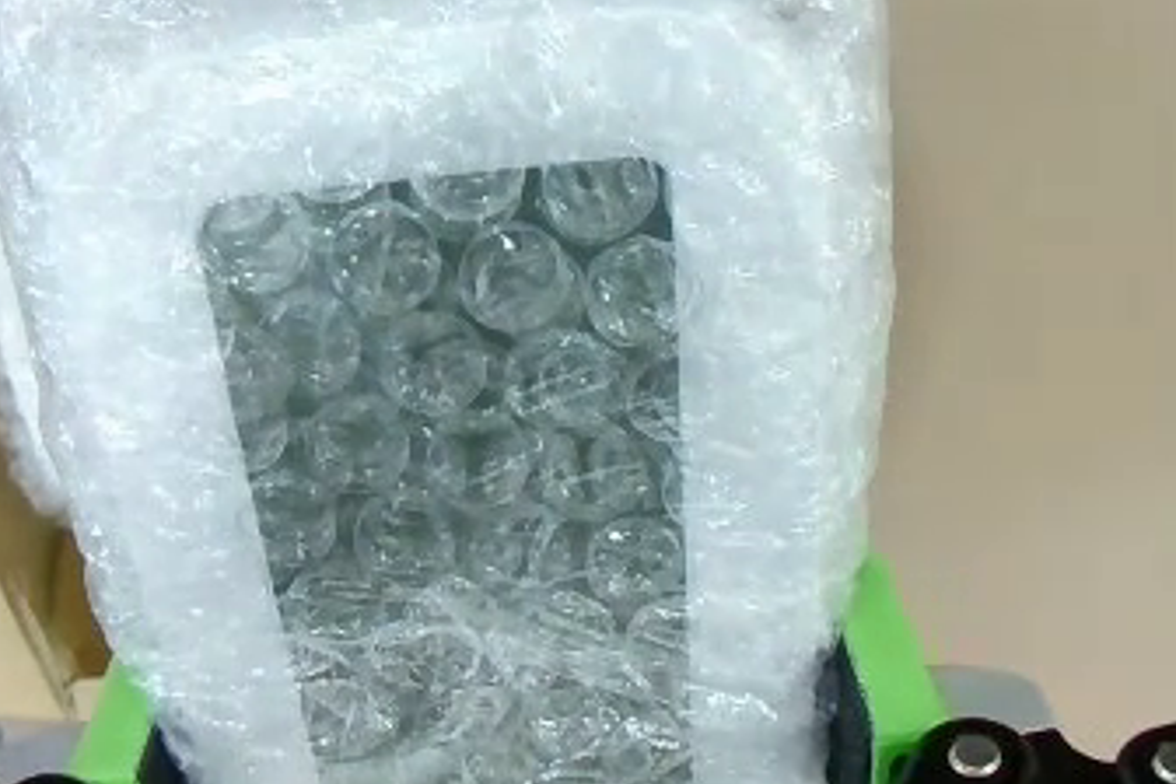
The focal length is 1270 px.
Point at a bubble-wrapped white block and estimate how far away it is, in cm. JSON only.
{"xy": [190, 26], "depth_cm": 9.9}
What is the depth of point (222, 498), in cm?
11.2
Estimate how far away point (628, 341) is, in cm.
10.7
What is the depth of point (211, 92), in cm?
9.9
